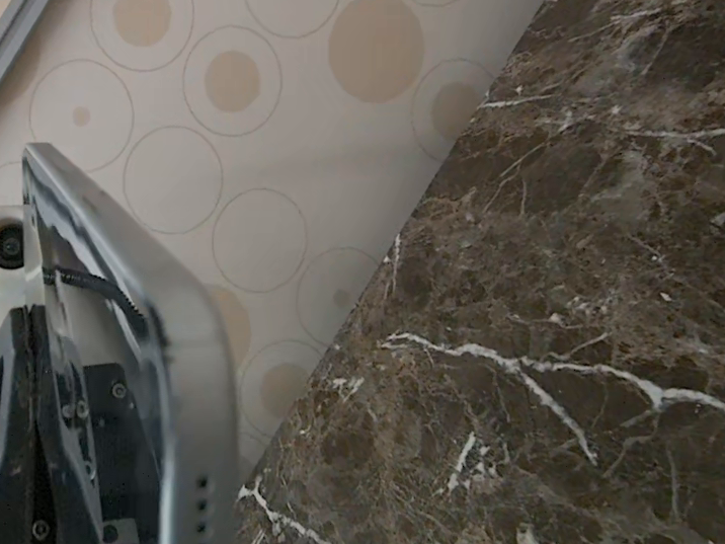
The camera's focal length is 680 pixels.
(1) I'm checking: the spot at pixel (639,327) further than 28 cm from the camera? True or false?
Solution: True.
(2) Tell me if the spot at pixel (329,286) is beyond 50 cm from the camera. True or false?
Solution: True.
(3) Which is at a greater distance from the camera, the spot at pixel (343,472) or the spot at pixel (506,478)? Tell me briefly.
Solution: Probably the spot at pixel (343,472).
(4) What's the distance from my viewpoint to the spot at pixel (127,124)? Tell me briefly.
Solution: Around 63.2 cm.
(5) Order the spot at pixel (545,231) and the spot at pixel (11,538) by distance to the camera: which is closest? Tell me briefly.
Solution: Should be the spot at pixel (11,538).
(6) How far off is the spot at pixel (329,286) from the spot at pixel (343,472)? Tell me briefly.
Solution: ~21.4 cm
(7) Q: distance between the spot at pixel (506,478) and the spot at pixel (545,231)? Answer in a sentence.
Solution: They're about 17.5 cm apart.
